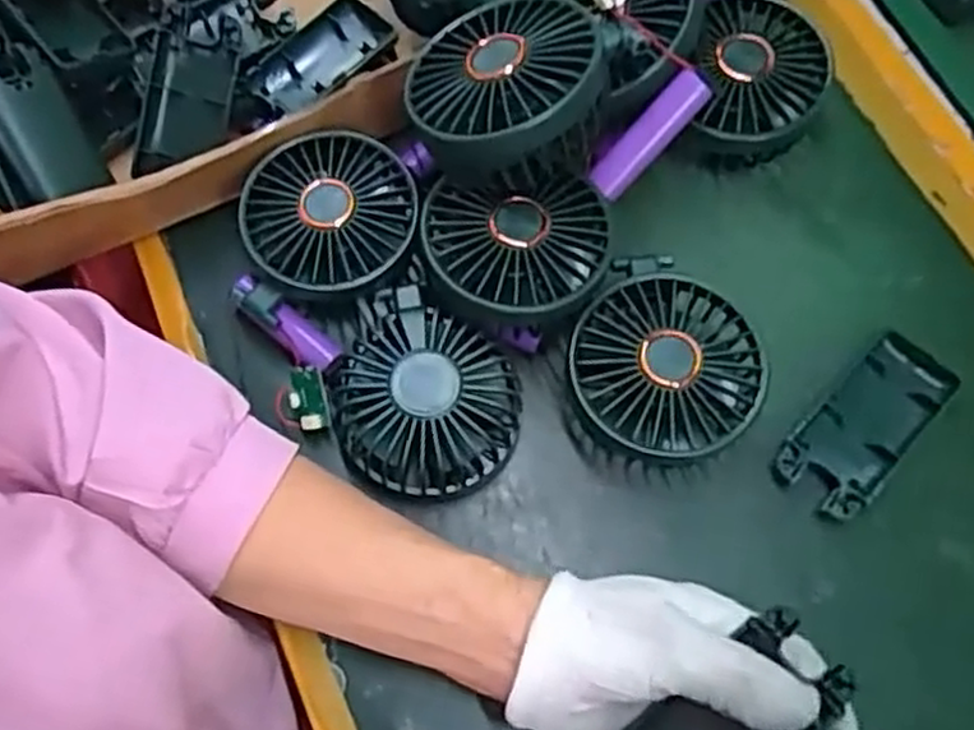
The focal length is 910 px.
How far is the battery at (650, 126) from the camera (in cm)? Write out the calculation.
Endpoints: (702, 79), (596, 190)
Physical span: about 7.2 cm
Span in pixels = sqrt((702 - 596)^2 + (190 - 79)^2) = 153 px
Depth = focal length * physical span / span in pixels = 910 * 7.2 / 153 = 42.8 cm
